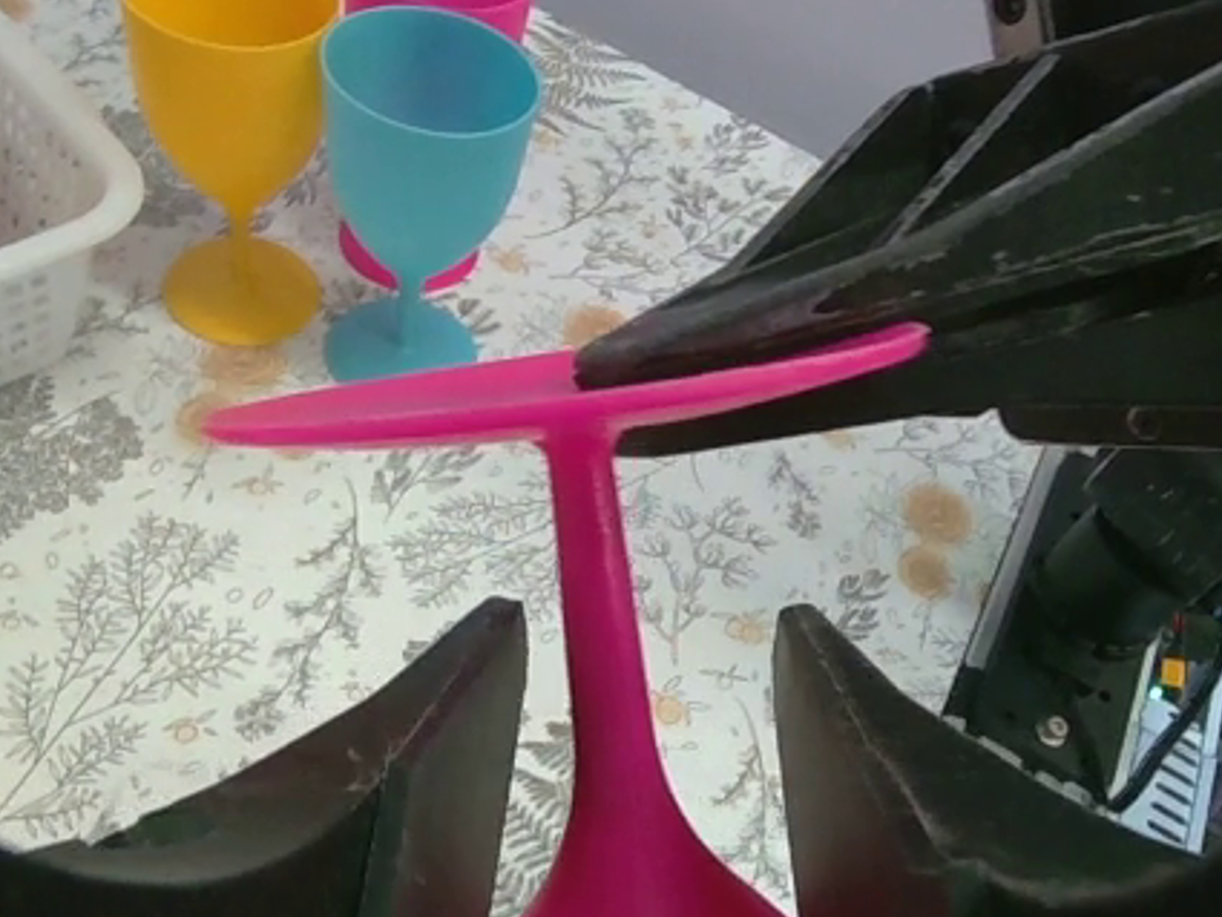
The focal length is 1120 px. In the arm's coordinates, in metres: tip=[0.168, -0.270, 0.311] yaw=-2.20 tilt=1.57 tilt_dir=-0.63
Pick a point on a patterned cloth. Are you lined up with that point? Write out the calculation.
Patterned cloth: pixel (133, 602)
Spot straight below the gripper: (633, 625)
Error right in the picture ≈ -0.136 m
Error up in the picture ≈ 0.170 m
Picture right, in the arm's axes = (cos(yaw), sin(yaw)) = (cos(-2.20), sin(-2.20)) = (-0.589, -0.808)
Picture up, in the arm's axes = (-sin(yaw), cos(yaw)) = (0.808, -0.589)
Move = error right × picture right + error up × picture up = -0.136 × (-0.589, -0.808) + 0.170 × (0.808, -0.589) = (0.217, 0.010) m
Goal = tip + move = (0.168, -0.270) + (0.217, 0.010) = (0.385, -0.260) m
Length of the move = √(0.217² + 0.010²) = 0.217 m
Lined up (within 0.02 m)? 0.217 ≥ 0.02, so no
